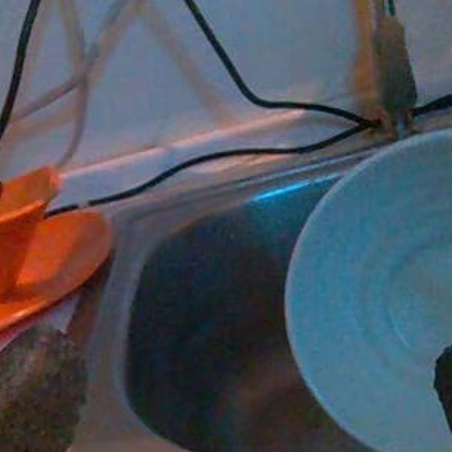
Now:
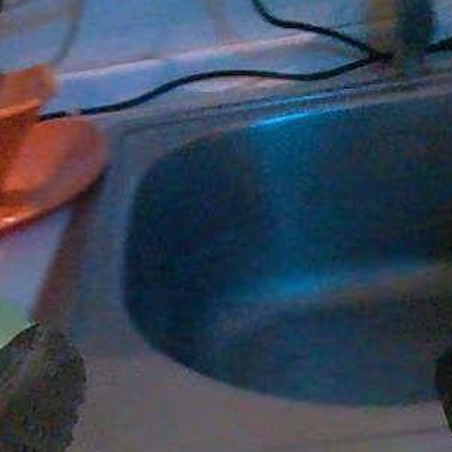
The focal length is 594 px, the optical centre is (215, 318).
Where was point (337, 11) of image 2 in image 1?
[323, 86]
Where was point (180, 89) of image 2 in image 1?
[181, 173]
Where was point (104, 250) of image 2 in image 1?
[107, 335]
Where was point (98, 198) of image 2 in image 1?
[103, 285]
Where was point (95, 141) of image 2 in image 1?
[102, 229]
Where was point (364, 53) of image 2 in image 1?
[353, 122]
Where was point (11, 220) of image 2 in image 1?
[20, 314]
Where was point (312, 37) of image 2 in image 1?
[302, 113]
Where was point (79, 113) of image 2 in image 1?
[88, 204]
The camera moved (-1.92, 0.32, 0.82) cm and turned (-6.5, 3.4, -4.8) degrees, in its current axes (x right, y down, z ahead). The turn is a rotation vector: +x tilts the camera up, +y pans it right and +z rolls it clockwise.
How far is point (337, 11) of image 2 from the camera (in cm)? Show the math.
Match in image 1: (323, 86)
Lens distortion: small
With the camera's turn undone = (323, 86) rotated by (6.5, -3.4, 4.8) degrees = (314, 16)
Parallax in x = 314 - 337 = -23 px
Pixels from centre = 314 - 215 = 99 px
Depth = (focal length * move right - pixels from centre * move ahead) / parallax = (594 * (-1.92) - 99 * 0.82) / (-23) = (-1140.48 - 81.18) / (-23) = -1221.66 / (-23) = 53.1 cm
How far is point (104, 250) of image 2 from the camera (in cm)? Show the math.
Match in image 1: (107, 335)
Lens distortion: small
With the camera's turn undone = (107, 335) rotated by (6.5, -3.4, 4.8) degrees = (71, 257)
Parallax in x = 71 - 104 = -33 px
Pixels from centre = 71 - 215 = -144 px
Depth = (focal length * move right - pixels from centre * move ahead) / parallax = (594 * (-1.92) - (-144) * 0.82) / (-33) = (-1140.48 - (-118.08)) / (-33) = -1022.4 / (-33) = 31.0 cm
